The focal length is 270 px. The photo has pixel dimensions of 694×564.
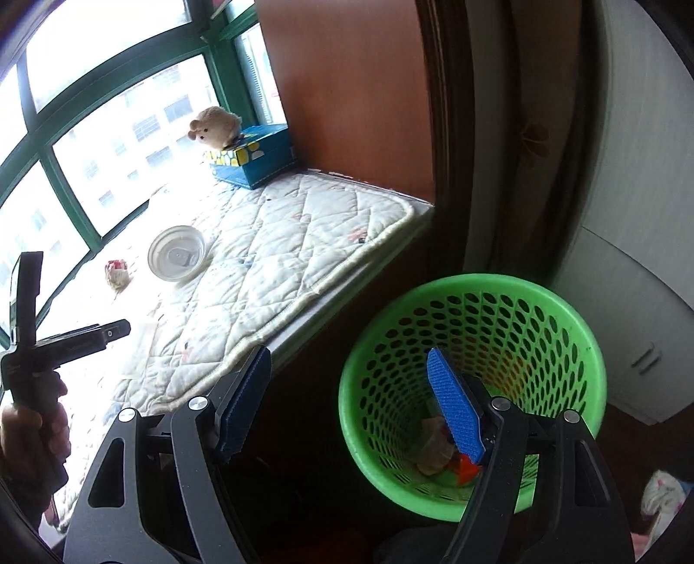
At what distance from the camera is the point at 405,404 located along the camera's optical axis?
0.37 metres

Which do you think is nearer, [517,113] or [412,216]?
[412,216]

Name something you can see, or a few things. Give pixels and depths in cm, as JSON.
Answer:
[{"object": "green basket", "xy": [564, 313], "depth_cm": 22.2}]

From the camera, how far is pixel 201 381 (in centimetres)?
21.2

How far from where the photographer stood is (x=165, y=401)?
197mm

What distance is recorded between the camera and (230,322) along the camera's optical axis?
251 millimetres

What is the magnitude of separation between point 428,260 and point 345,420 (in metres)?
0.26

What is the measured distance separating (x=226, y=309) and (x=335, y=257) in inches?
5.16

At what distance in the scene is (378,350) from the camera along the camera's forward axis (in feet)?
0.99

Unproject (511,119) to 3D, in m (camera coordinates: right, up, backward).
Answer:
(0.330, 0.329, -0.397)

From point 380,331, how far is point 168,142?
85.5 centimetres

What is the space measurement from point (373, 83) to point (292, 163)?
27.7cm

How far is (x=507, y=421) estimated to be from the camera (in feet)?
0.20

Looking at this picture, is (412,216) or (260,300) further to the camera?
(412,216)

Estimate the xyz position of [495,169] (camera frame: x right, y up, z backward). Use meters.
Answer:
(0.317, 0.239, -0.481)

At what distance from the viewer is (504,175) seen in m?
0.51

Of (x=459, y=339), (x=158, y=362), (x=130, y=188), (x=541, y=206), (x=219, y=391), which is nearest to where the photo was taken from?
(x=219, y=391)

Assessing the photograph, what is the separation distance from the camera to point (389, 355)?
1.048ft
